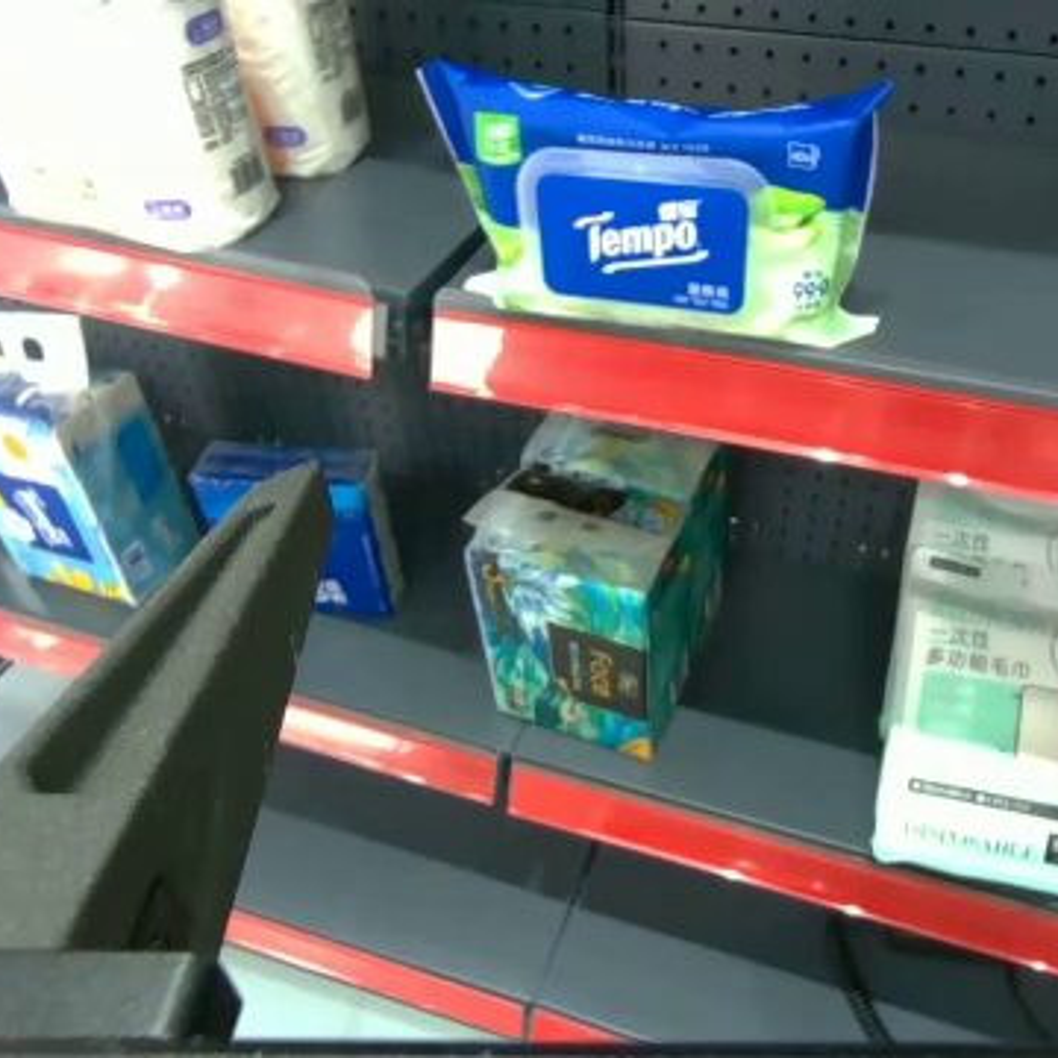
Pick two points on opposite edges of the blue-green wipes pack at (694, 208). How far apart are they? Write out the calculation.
True span ~ 17.3 cm
Endpoints: (472, 199), (865, 215)
Span in the image = sqrt((865 - 472)**2 + (215 - 199)**2) = 393 px
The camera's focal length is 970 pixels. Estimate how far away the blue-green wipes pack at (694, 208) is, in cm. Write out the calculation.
Distance from the camera = focal length * true span / span in the image = 970 * 17.3 / 393 = 42.7 cm
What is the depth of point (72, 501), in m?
0.75
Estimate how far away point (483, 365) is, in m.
0.47
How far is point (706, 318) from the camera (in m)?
0.43
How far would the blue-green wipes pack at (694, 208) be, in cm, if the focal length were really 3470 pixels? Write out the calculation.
Distance from the camera = focal length * true span / span in the image = 3470 * 17.3 / 393 = 152.8 cm
